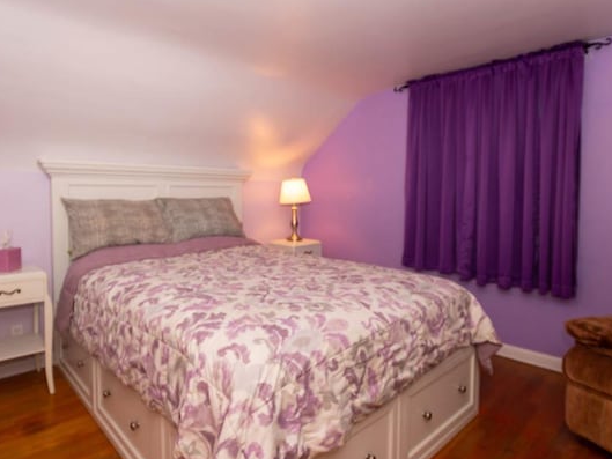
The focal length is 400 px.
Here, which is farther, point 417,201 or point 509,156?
point 417,201

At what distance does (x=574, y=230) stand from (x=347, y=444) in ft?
7.04

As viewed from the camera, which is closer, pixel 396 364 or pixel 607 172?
pixel 396 364

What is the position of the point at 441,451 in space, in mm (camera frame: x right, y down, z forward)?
(624, 1028, 1883)

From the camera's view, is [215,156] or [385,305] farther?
[215,156]

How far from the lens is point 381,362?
1.47 meters

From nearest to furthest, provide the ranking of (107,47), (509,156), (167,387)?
1. (167,387)
2. (107,47)
3. (509,156)

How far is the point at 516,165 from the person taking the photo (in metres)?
2.90

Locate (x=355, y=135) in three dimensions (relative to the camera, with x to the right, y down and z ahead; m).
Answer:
(0.47, -0.90, 3.93)

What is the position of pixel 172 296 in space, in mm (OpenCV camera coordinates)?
(-545, 274, 1631)

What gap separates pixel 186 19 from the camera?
6.95 feet

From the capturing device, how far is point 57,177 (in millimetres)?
2659

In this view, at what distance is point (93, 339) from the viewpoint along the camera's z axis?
192cm

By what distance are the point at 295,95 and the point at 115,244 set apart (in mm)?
1856

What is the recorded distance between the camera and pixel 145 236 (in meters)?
2.76

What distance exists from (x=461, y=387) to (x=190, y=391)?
4.76 feet

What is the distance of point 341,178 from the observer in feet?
13.4

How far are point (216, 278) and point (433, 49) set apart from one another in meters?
2.04

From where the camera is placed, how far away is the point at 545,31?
2473mm

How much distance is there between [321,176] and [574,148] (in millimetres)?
2251

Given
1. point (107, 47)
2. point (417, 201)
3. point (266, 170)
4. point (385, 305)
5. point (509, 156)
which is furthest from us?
point (266, 170)

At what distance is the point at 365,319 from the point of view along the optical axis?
1476 millimetres

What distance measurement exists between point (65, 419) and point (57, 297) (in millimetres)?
905
